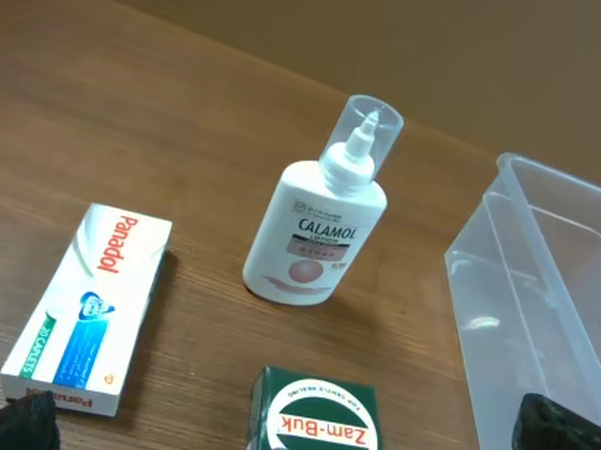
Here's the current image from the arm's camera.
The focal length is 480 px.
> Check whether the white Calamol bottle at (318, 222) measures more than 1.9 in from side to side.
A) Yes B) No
A)
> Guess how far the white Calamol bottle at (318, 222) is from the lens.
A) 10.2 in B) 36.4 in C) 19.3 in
A)
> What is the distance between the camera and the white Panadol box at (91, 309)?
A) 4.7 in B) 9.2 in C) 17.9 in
B)
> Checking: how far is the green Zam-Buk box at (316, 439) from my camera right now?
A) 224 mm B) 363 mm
A)
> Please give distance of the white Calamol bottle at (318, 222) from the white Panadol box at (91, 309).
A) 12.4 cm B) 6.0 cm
A)
